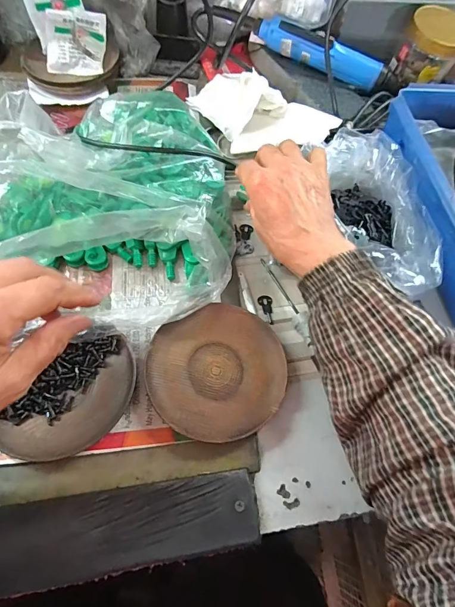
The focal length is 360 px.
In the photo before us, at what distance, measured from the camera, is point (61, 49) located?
0.450 m

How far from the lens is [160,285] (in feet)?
1.138

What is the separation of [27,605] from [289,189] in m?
0.493

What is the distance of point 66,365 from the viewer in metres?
0.290

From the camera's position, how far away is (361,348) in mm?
250

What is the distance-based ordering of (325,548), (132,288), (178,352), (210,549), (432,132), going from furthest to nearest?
(325,548) > (432,132) > (132,288) > (178,352) > (210,549)

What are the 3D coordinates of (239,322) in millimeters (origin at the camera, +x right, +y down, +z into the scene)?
(11, 17, 327)

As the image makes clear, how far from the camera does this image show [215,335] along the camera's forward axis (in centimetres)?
32.1

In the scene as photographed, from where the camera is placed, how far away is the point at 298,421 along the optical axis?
0.995 feet

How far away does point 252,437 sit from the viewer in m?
0.294

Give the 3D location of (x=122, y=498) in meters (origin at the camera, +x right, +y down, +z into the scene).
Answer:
(-0.075, 0.138, 0.255)

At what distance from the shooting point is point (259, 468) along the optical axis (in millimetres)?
284

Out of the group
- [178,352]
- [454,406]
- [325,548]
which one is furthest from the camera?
[325,548]

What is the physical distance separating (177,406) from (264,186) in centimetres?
18.8

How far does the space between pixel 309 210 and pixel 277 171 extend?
0.134 feet

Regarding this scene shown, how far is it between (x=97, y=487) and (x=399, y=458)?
0.698 ft

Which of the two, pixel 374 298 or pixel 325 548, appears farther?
pixel 325 548

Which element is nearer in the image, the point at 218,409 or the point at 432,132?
the point at 218,409

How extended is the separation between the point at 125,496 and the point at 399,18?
2.077 feet

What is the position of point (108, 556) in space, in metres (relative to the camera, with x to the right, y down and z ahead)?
(-0.081, 0.171, 0.244)

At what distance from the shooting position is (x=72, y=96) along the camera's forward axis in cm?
44.9

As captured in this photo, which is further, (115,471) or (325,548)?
(325,548)

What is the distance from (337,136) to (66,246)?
1.005 feet
